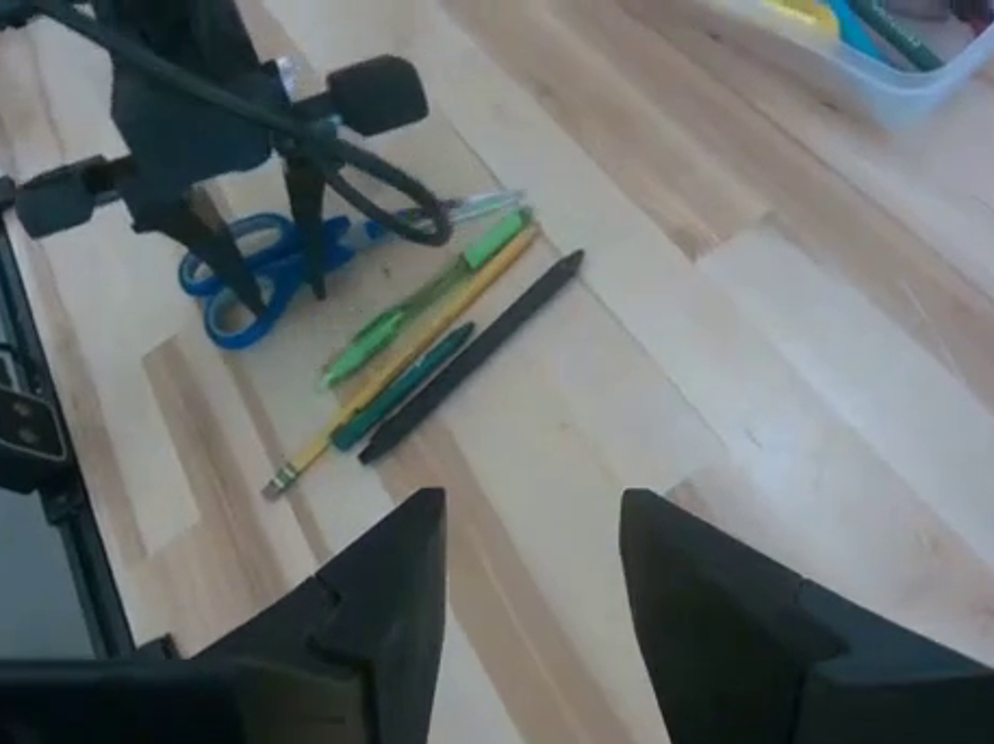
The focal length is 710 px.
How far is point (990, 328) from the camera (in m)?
0.284
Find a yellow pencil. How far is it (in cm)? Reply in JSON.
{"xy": [513, 250], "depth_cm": 35.7}
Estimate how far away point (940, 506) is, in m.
0.265
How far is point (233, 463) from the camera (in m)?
0.359
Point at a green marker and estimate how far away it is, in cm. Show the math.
Position in the image: (383, 328)
Edge pixels: (321, 382), (526, 209)
Apparent size = sqrt((526 - 321)^2 + (382 - 209)^2) = 268 px
Real size ≈ 13.8 cm
Distance from the camera = focal length * real size / apparent size = 710 * 13.8 / 268 = 36.6 cm
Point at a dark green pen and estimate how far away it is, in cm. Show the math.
Position in the image: (415, 376)
Edge pixels: (337, 445), (472, 323)
Apparent size = sqrt((472 - 337)^2 + (445 - 323)^2) = 182 px
Real size ≈ 8.8 cm
Distance from the camera = focal length * real size / apparent size = 710 * 8.8 / 182 = 34.3 cm
